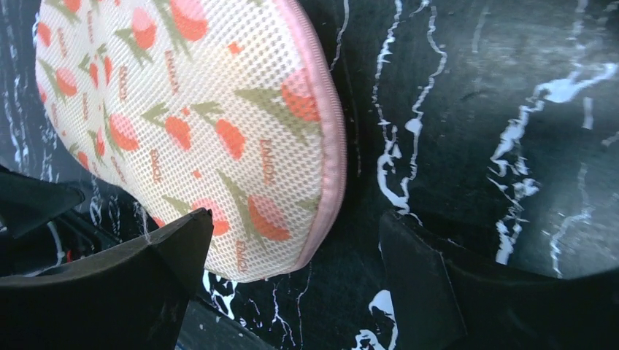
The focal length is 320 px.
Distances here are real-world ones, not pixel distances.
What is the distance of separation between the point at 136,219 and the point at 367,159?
25.6 cm

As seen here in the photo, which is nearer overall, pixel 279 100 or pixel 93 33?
pixel 279 100

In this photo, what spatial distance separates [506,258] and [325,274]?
99 millimetres

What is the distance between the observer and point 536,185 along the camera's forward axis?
0.128 metres

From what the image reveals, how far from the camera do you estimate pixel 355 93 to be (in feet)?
0.542

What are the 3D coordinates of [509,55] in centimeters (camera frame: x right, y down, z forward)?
(8.0, -5.0, 12.6)

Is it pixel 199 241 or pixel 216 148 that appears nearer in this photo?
pixel 199 241

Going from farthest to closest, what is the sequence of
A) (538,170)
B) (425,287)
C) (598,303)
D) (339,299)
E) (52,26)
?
(52,26) > (339,299) > (538,170) > (425,287) > (598,303)

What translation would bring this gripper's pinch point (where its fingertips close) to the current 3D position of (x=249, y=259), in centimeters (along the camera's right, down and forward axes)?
(-2.7, 2.8, 3.0)

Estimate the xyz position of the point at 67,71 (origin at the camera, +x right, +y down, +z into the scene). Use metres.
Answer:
(-0.200, -0.088, 0.258)

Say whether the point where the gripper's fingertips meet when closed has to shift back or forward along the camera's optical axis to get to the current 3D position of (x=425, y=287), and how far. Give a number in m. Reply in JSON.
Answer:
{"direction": "back", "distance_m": 0.059}

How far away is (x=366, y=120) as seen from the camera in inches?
6.46

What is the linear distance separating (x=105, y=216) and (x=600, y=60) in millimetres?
421

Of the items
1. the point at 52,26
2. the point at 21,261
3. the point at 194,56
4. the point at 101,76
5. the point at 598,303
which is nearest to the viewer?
the point at 598,303

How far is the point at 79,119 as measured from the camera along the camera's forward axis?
25.9 centimetres

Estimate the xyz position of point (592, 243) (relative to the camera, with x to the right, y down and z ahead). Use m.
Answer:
(0.109, 0.025, 0.121)

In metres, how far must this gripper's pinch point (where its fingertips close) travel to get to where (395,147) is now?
0.061

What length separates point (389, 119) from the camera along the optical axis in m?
0.158

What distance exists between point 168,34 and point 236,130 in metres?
0.064

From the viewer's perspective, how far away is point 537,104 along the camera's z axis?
0.405ft

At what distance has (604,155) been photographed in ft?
0.378

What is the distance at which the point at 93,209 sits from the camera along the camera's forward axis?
0.369m

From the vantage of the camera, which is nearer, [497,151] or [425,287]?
[425,287]

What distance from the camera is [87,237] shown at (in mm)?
394

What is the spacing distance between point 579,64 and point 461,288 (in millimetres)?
103

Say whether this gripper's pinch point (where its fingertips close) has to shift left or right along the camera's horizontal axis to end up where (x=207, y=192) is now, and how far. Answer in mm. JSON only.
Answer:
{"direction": "left", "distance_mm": 52}

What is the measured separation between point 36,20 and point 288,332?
1.475ft
